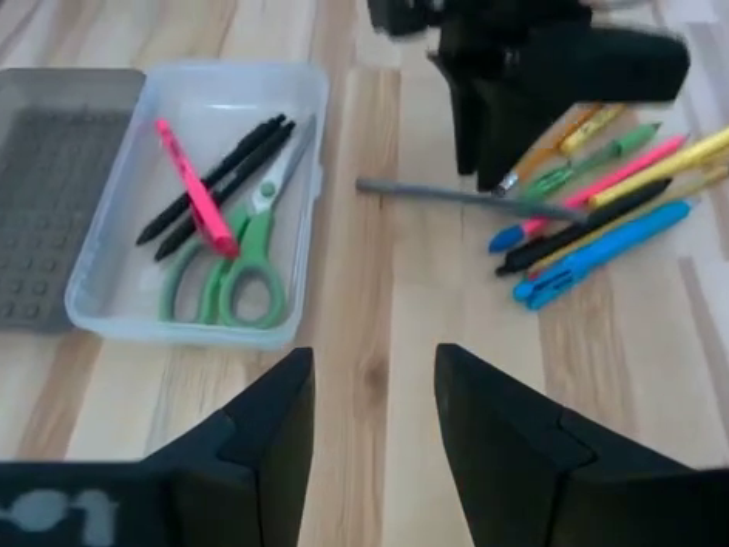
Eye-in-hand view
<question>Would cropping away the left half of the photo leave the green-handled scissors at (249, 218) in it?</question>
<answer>No</answer>
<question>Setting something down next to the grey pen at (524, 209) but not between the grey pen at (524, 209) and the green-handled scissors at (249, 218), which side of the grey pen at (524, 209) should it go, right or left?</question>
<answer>Right</answer>
